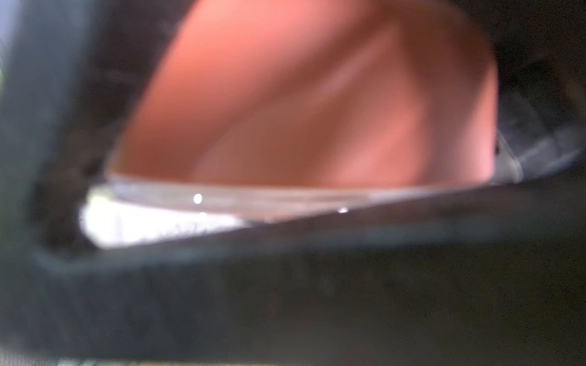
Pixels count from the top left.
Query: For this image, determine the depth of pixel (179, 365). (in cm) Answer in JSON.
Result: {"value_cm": 4.7}
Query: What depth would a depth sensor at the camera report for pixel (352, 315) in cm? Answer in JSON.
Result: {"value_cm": 4.0}
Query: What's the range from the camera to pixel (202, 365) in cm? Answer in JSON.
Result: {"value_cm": 4.4}
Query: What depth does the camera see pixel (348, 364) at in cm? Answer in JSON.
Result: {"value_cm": 3.9}
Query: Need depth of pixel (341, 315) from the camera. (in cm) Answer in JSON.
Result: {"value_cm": 3.9}
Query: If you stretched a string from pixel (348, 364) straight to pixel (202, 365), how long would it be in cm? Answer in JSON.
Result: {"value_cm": 2.4}
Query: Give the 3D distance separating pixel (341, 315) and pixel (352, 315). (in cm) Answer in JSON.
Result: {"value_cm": 0.2}
